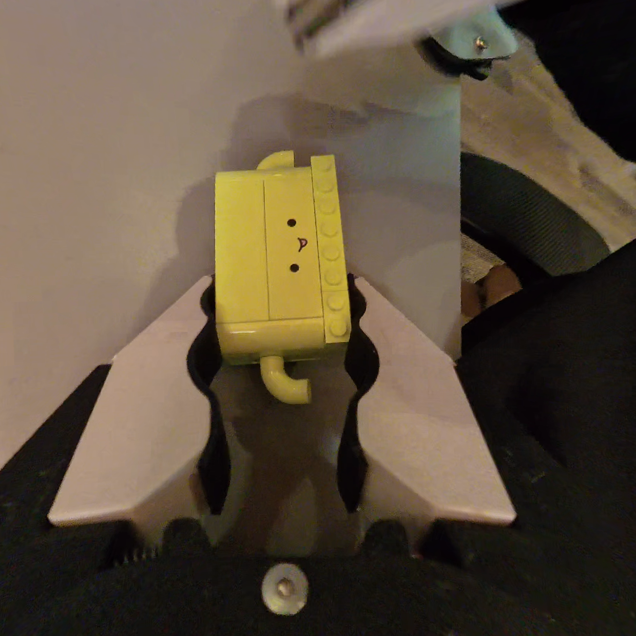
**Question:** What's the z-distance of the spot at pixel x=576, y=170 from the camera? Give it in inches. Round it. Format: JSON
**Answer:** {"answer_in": 81}

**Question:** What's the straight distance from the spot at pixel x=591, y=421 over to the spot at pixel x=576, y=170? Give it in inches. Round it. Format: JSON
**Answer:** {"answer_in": 93}

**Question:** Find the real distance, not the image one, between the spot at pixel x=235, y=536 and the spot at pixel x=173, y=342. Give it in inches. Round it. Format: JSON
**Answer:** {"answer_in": 3}

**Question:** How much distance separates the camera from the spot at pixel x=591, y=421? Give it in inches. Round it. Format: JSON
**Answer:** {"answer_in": 6}

